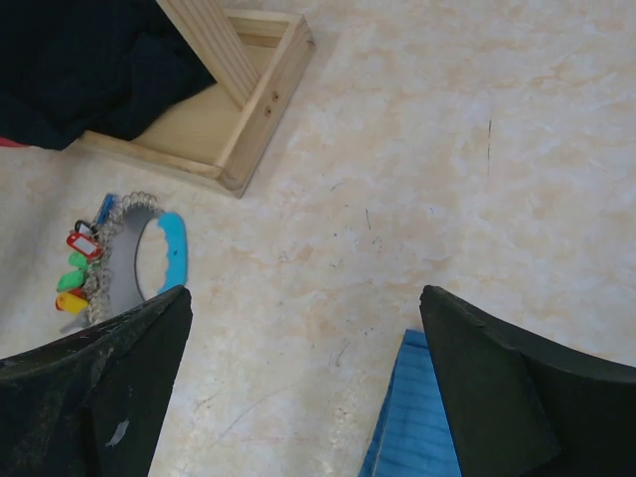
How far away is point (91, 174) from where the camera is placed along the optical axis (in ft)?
1.85

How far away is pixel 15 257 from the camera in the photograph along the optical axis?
0.55m

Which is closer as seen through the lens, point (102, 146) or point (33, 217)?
point (102, 146)

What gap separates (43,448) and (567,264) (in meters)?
0.39

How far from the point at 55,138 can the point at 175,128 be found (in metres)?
0.15

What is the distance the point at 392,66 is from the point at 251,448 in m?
0.45

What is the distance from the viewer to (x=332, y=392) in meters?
0.37

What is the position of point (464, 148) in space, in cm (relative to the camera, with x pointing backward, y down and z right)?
(-41.1, -9.9, 15.6)

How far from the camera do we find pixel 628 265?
0.33m

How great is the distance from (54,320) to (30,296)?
0.06 metres

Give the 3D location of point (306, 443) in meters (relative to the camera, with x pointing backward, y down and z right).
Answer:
(-0.361, 0.188, -0.010)

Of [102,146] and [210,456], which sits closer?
[210,456]

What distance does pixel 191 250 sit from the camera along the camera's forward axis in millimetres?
468

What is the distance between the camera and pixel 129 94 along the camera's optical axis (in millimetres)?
527

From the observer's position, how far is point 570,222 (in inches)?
14.09

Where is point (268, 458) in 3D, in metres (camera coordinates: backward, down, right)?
(-0.366, 0.205, -0.046)

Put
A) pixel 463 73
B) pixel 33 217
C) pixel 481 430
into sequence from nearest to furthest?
pixel 481 430 < pixel 463 73 < pixel 33 217

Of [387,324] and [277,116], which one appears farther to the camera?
[277,116]

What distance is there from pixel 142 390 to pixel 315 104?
1.448ft

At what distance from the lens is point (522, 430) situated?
7.8 centimetres

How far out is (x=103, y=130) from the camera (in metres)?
0.54

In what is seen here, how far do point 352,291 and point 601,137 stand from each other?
286mm

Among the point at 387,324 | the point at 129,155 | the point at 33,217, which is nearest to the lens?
the point at 387,324
